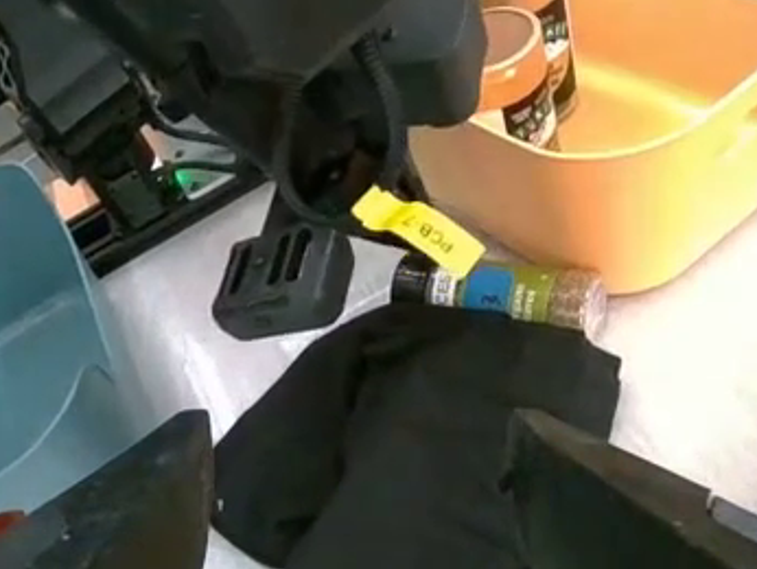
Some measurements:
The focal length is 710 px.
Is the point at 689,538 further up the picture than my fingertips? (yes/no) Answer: No.
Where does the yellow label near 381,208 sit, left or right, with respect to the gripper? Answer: Should be right.
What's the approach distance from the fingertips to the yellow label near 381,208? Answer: Roughly 17.8cm ahead of the tips.
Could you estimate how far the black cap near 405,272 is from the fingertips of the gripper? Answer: 28.7cm from the fingertips.
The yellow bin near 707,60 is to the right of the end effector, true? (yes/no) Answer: Yes
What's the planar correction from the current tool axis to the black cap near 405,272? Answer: Shift 4.6cm right and 5.9cm down.
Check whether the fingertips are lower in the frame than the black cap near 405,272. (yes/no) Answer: Yes.
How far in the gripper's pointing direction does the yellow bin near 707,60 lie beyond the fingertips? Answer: Around 33.6cm to go.
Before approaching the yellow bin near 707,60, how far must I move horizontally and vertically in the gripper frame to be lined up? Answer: Shift 22.3cm right and 5.1cm up.
